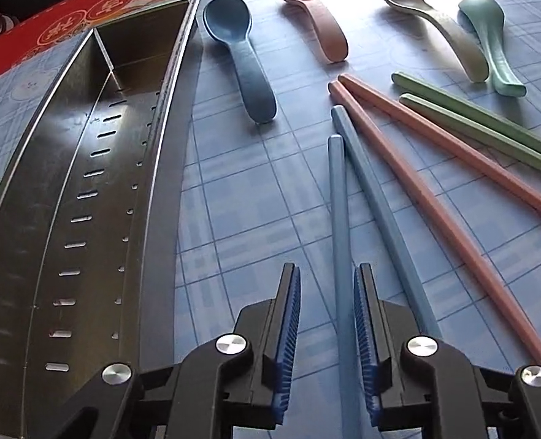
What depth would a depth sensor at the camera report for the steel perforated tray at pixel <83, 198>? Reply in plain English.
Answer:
The z-distance from the camera to the steel perforated tray at pixel <83, 198> is 7.6 in.
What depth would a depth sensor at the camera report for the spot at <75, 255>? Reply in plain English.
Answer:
The z-distance from the camera to the spot at <75, 255> is 6.8 in.
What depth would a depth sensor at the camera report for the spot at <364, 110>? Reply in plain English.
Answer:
The z-distance from the camera to the spot at <364, 110> is 7.5 in.
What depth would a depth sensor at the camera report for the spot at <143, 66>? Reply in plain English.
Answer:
The z-distance from the camera to the spot at <143, 66> is 10.4 in.
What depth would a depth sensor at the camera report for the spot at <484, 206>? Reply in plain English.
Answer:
The z-distance from the camera to the spot at <484, 206> is 5.7 in.
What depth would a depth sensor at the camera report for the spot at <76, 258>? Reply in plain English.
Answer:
The z-distance from the camera to the spot at <76, 258> is 6.8 in.
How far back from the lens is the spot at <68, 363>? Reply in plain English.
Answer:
In camera coordinates, the spot at <68, 363> has a depth of 5.5 in.
